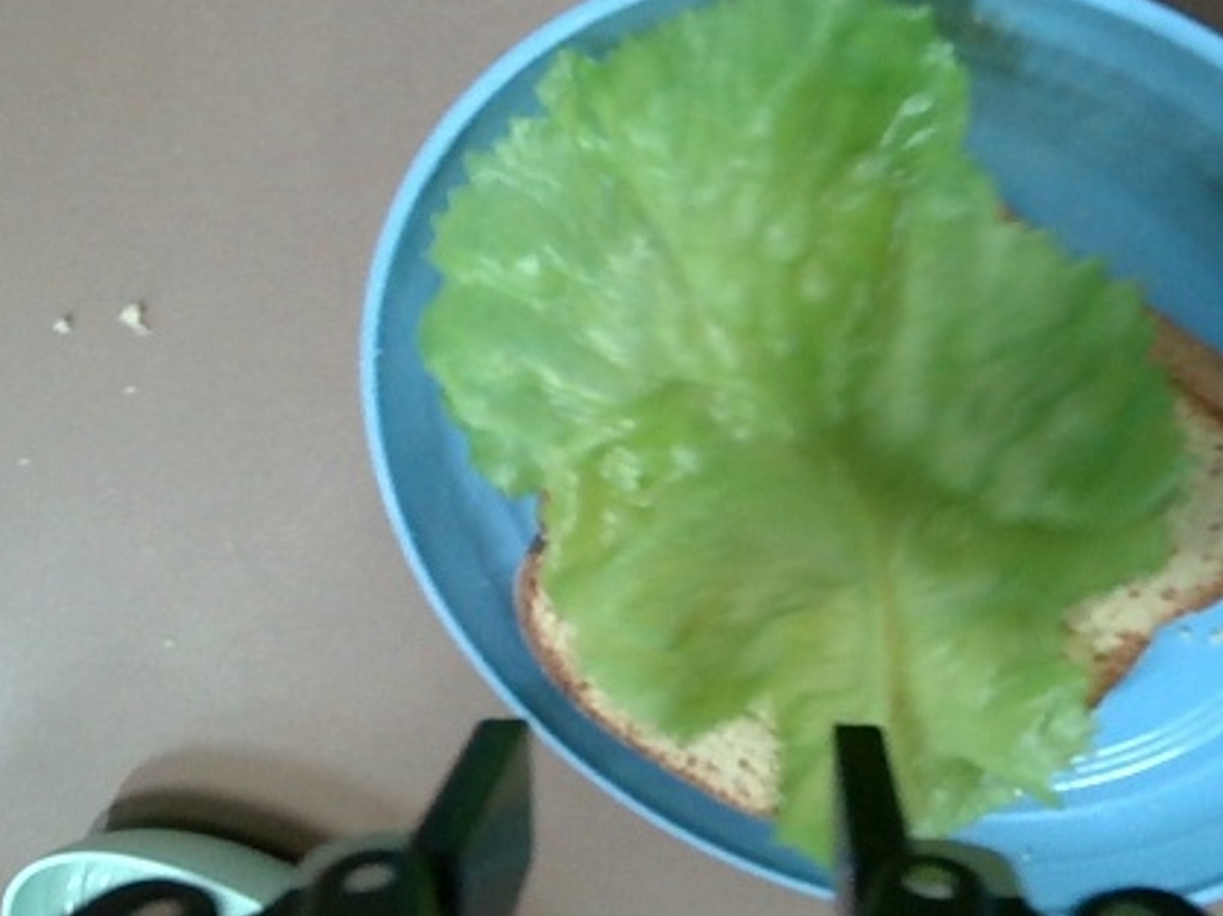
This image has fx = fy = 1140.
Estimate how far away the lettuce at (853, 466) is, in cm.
18.6
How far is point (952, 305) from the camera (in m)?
0.151
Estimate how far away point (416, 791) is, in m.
0.318
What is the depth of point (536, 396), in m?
0.191
